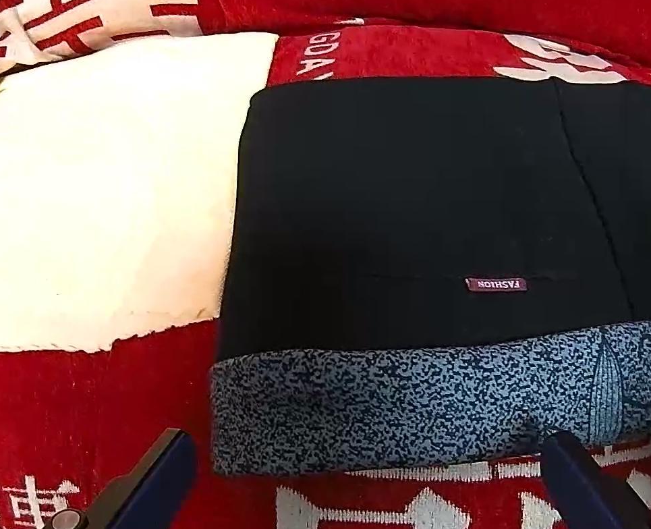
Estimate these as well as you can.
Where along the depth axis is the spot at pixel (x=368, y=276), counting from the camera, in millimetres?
Somewhere near 144 mm.
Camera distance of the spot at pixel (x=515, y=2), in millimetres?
It's about 333 mm away.
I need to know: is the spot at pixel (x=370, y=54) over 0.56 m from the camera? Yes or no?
no
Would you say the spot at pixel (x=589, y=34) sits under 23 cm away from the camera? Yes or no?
no
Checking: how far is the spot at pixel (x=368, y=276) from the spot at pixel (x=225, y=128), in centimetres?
Roughly 20.2 cm.
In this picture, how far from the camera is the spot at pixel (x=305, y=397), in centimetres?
11.9 cm, roughly.
